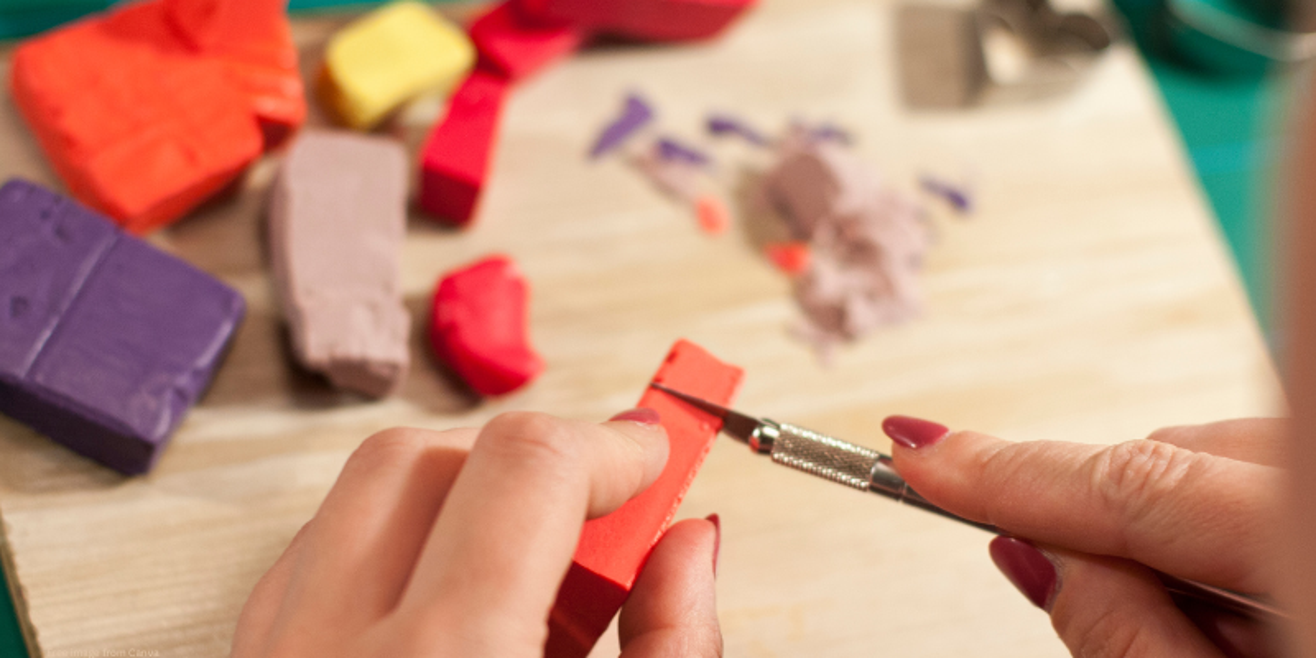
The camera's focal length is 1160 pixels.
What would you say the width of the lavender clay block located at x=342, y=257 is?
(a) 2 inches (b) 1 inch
b
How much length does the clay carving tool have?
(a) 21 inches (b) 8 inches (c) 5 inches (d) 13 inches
c
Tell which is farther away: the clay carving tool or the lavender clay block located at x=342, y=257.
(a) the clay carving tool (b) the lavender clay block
b
